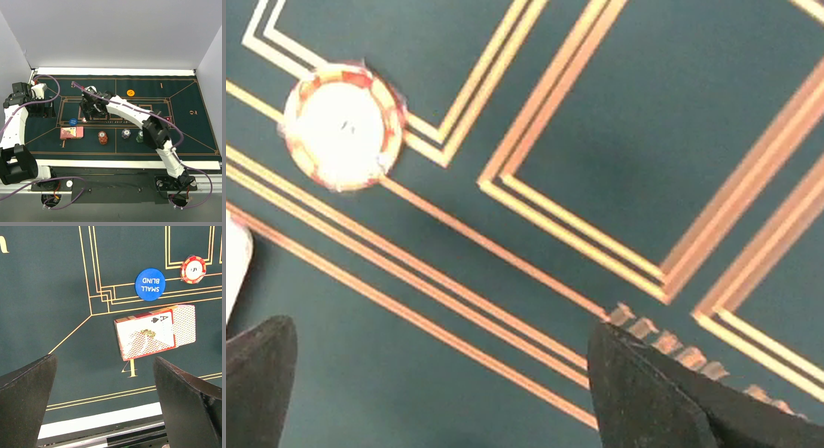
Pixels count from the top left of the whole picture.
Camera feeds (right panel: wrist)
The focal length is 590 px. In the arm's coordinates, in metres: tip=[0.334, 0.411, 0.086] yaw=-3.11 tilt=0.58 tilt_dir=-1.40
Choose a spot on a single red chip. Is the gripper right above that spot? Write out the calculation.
Single red chip: at (344, 125)
Where the gripper would land: (461, 256)
Gap right in the image ≈ -0.038 m
Gap up in the image ≈ 0.046 m
Image right, in the arm's axes = (cos(yaw), sin(yaw)) = (cos(-3.11), sin(-3.11)) = (-1.000, -0.032)
Image up, in the arm's axes = (-sin(yaw), cos(yaw)) = (0.032, -1.000)
Move = gap right * image right + gap up * image up = -0.038 * (-1.000, -0.032) + 0.046 * (0.032, -1.000) = (0.039, -0.045) m
Target = tip + move = (0.334, 0.411) + (0.039, -0.045) = (0.373, 0.366) m
Length of the move = sqrt(0.039^2 + (-0.045)^2) = 0.060 m
Lined up (within 0.02 m)? 0.060 >= 0.02, so no
